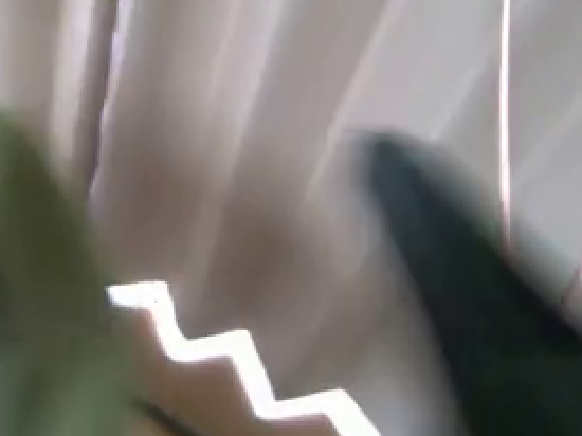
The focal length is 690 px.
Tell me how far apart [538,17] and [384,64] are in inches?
5.57

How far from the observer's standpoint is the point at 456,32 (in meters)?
0.66

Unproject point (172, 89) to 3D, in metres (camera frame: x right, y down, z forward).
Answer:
(-0.140, -0.154, 0.814)

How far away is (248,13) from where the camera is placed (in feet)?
2.31

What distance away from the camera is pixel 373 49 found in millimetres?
696

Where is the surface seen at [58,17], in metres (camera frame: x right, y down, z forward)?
(-0.273, -0.239, 0.774)

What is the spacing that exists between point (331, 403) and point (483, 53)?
0.67m

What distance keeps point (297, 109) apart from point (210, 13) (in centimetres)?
14.3

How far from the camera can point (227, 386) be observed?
1112 millimetres

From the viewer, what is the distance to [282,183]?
867mm

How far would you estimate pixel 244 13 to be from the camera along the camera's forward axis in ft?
2.32

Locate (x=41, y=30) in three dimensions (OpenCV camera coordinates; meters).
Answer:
(-0.303, -0.231, 0.796)

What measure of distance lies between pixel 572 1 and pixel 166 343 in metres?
0.77

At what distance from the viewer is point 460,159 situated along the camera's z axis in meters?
0.77

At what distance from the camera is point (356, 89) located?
738 millimetres

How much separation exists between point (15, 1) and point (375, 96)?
43.6 centimetres

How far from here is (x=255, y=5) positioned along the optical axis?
696 mm
